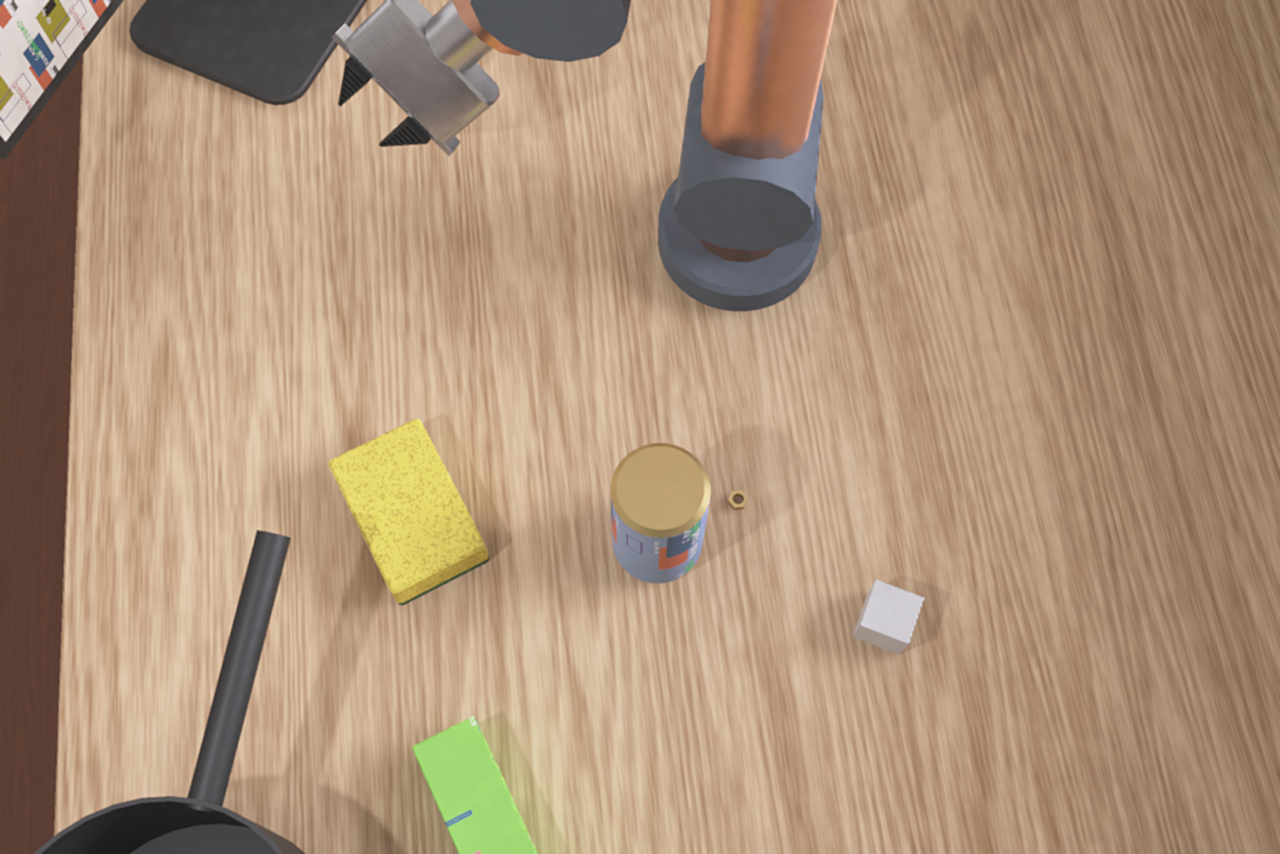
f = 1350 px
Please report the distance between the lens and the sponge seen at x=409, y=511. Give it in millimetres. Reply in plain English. The sponge seen at x=409, y=511 sits about 969 mm away.
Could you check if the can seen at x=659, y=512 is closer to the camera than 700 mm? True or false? False.
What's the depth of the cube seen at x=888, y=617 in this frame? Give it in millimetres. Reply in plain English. Depth: 944 mm.
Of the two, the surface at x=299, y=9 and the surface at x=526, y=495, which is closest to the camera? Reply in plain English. That's the surface at x=526, y=495.
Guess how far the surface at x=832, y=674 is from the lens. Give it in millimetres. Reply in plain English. Looks like 964 mm.
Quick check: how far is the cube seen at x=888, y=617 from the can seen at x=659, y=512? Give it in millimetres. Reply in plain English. Just about 189 mm.
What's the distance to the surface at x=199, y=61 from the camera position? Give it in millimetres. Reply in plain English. 1144 mm.
